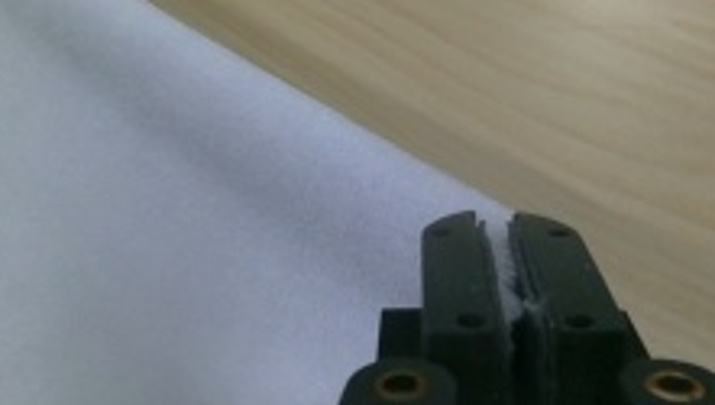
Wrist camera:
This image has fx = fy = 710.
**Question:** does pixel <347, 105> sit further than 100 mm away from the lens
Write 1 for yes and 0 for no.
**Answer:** 1

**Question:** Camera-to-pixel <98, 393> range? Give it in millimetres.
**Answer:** 198

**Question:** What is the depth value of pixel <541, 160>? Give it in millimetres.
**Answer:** 244

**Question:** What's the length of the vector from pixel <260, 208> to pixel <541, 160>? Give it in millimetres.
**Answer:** 102

